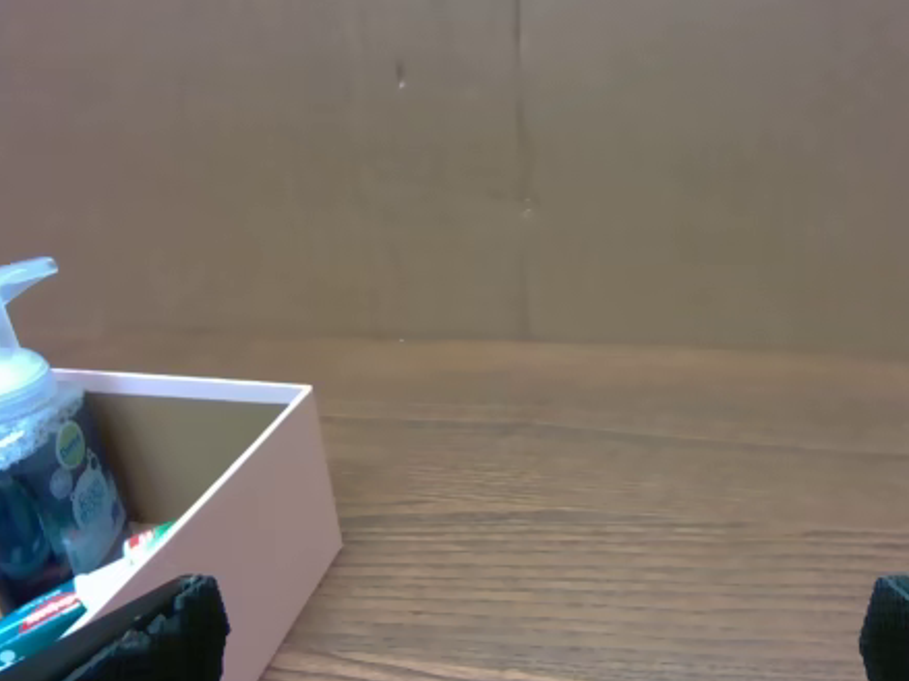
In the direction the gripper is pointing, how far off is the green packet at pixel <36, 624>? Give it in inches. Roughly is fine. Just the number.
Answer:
6
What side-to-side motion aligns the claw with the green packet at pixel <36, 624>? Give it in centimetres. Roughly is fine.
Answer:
left 22
